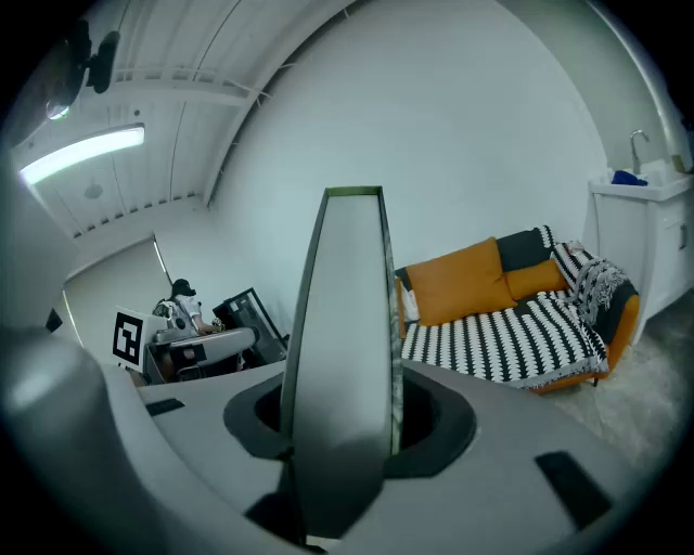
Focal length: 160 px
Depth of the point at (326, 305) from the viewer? 92 millimetres
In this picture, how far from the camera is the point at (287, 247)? 1665 millimetres
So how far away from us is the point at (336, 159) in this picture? 1044 millimetres
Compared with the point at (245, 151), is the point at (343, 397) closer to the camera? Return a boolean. True
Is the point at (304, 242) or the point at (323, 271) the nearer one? The point at (323, 271)
